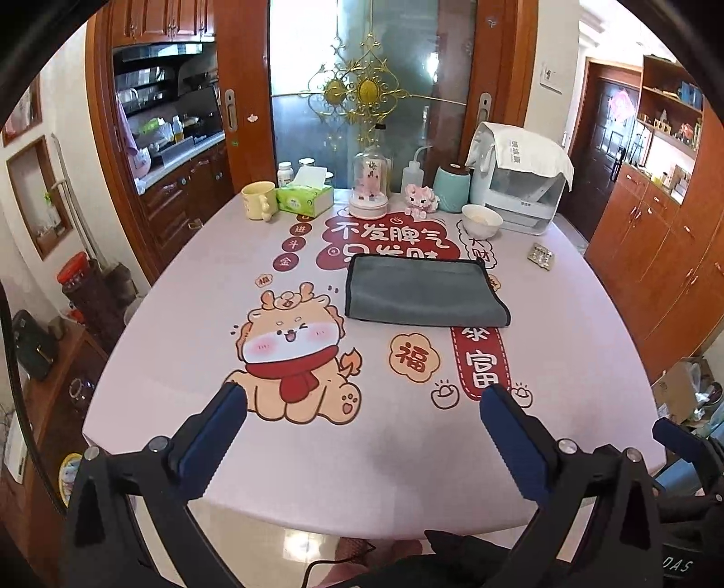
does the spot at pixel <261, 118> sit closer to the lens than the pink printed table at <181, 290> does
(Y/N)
N
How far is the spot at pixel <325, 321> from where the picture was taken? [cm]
47.0 cm
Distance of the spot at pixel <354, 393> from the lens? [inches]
15.0 in
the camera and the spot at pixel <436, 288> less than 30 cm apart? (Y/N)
N
